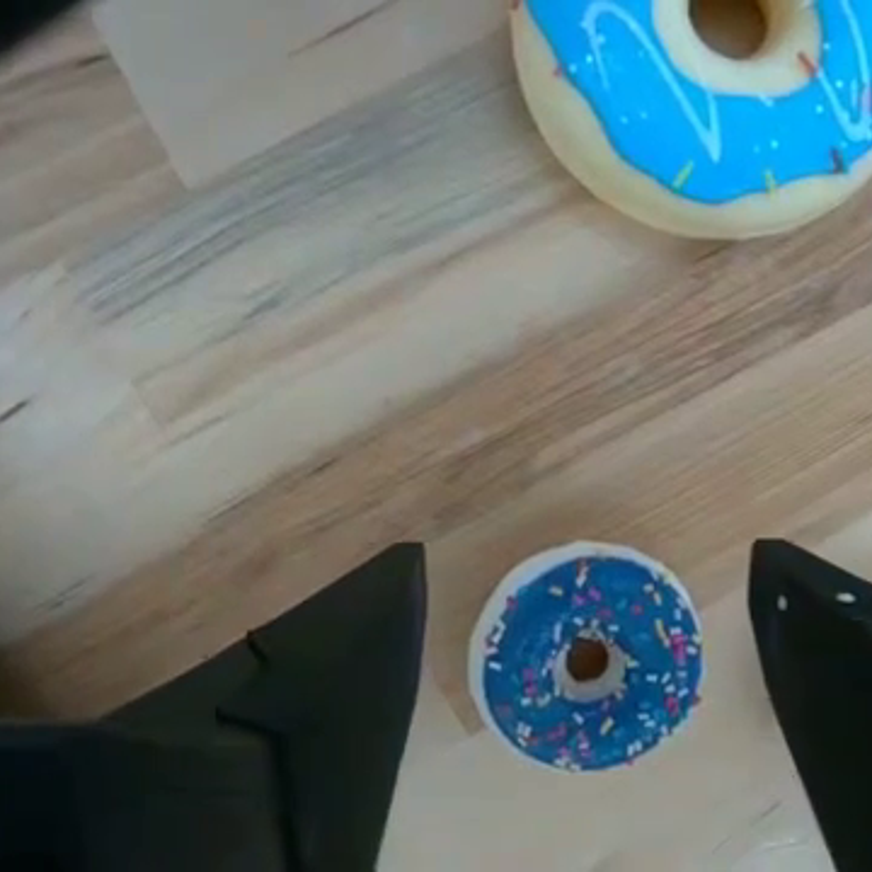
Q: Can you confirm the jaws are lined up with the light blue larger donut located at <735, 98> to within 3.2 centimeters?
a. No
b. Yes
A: a
